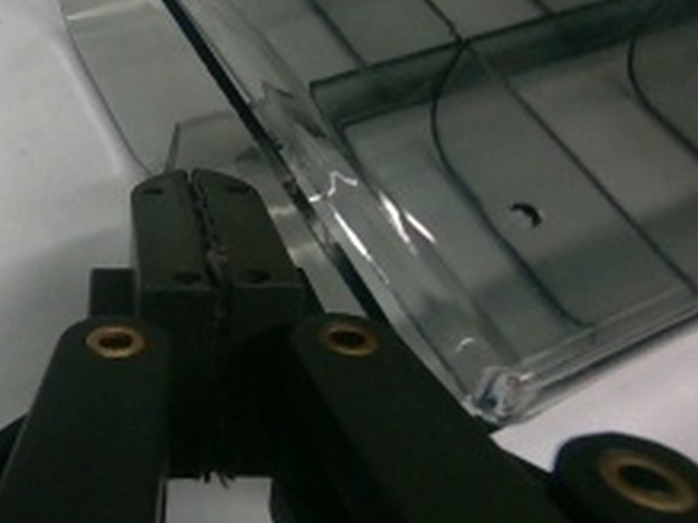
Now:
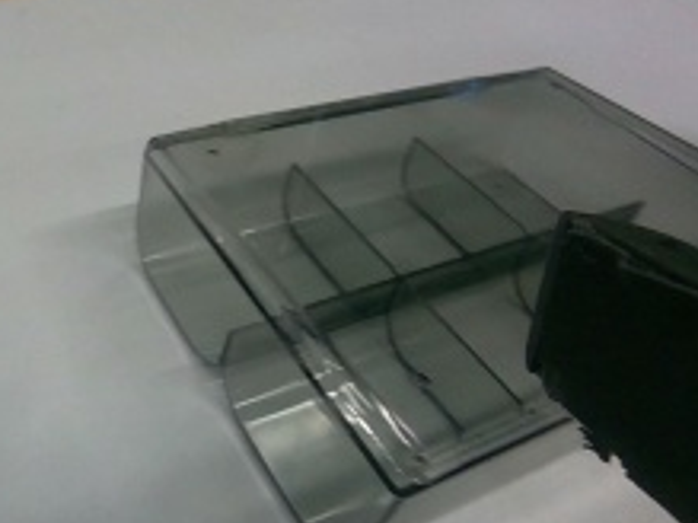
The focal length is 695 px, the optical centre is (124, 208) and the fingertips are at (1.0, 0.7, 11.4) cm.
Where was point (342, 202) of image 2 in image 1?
out of view
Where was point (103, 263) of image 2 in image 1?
[9, 27]
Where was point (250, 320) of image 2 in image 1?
[211, 109]
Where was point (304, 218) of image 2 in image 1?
out of view
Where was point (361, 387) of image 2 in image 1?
[386, 212]
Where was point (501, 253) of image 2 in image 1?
[619, 11]
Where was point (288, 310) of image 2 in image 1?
[277, 92]
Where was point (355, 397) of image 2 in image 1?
[370, 227]
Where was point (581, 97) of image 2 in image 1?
out of view
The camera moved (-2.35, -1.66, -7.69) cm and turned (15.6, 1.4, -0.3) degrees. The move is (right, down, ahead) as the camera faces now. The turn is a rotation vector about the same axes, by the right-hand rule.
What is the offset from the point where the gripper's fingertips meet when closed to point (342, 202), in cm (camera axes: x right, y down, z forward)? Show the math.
Same point in image 1: out of view, so can't triangulate
Depth by eye: about 25.4 cm
Right of the camera = (x - centre x) * depth / focal length = (342 - 124) * 25.4 / 695 = 8.0 cm
Down from the camera = (y - centre y) * depth / focal length = (202 - 208) * 25.4 / 695 = -0.2 cm
From the fingertips = (right, down, depth) - fingertips = (8.0, -0.2, 25.4) - (1.0, 0.7, 11.4) = (7.0, -0.9, 14.0) cm
Between the fingers? no
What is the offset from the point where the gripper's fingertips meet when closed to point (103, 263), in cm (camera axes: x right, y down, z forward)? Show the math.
Same point in image 1: (9, 27)
Lens distortion: small
Corrected for the turn = (9, 27) rotated by (-15.6, -1.4, 0.3) degrees = (-4, 219)
Shift in x = -4 - 103 = -107 px
Pixels from centre = -4 - 124 = -128 px
Depth = (focal length * move right - pixels from centre * move ahead) / shift = (695 * (-2.35) - (-128) * (-7.69)) / (-107) = (-1633.25 - 984.32) / (-107) = -2617.57 / (-107) = 24.5 cm
Right of the camera = (x - centre x) * depth / focal length = (103 - 124) * 24.5 / 695 = -0.7 cm
Down from the camera = (y - centre y) * depth / focal length = (263 - 208) * 24.5 / 695 = 1.9 cm
From the fingertips = (right, down, depth) - fingertips = (-0.7, 1.9, 24.5) - (1.0, 0.7, 11.4) = (-1.7, 1.2, 13.1) cm
Between the fingers? no
